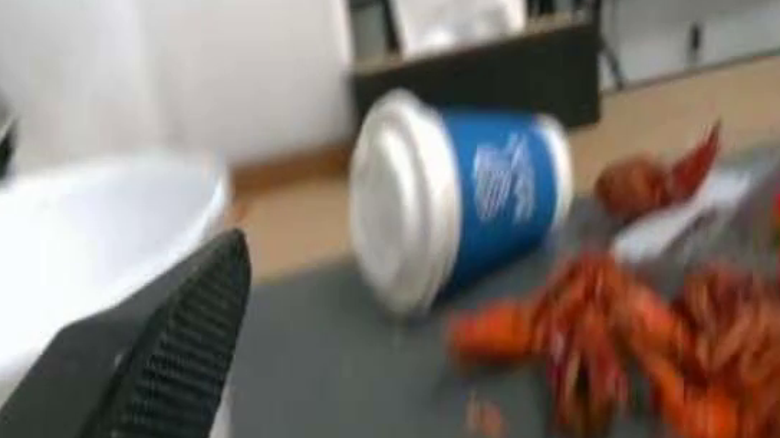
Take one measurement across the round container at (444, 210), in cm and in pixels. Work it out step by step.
Actual span: about 12.1 cm
Edge pixels: (351, 194), (554, 230)
Span in the image = sqrt((554 - 351)^2 + (230 - 194)^2) = 206 px
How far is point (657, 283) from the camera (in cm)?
34.2
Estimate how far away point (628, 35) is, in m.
2.797
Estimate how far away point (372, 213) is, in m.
0.381
